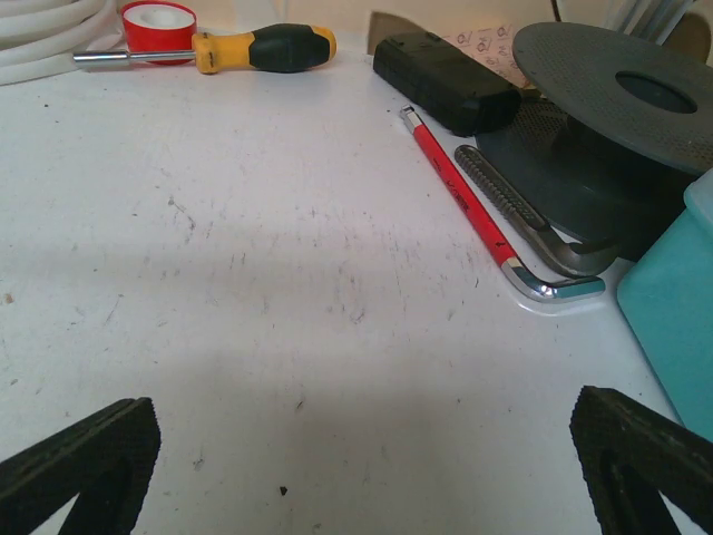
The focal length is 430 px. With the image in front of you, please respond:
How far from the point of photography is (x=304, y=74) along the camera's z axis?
0.347 m

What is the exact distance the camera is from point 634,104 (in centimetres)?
26.7

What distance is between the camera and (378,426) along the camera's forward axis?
170 millimetres

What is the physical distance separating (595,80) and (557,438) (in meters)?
0.228

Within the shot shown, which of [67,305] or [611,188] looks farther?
[611,188]

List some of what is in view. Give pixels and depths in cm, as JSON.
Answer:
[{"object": "red hex key", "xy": [457, 183], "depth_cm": 27.6}]

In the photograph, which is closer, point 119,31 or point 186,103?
point 186,103

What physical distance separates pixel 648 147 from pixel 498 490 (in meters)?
0.197

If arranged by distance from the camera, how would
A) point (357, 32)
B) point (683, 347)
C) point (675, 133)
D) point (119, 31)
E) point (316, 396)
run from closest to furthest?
point (316, 396)
point (683, 347)
point (675, 133)
point (119, 31)
point (357, 32)

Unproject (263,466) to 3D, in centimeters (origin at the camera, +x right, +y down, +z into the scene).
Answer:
(-3.2, 7.1, 15.2)

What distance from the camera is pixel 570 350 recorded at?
21.4 cm

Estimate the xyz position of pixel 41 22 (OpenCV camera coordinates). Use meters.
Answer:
(-0.191, -0.149, 0.264)

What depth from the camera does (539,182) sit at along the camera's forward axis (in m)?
0.298

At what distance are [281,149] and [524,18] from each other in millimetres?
322

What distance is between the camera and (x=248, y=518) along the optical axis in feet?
0.461

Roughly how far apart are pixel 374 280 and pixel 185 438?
0.363 feet

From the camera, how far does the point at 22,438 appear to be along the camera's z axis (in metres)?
0.143

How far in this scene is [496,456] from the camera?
17.1cm
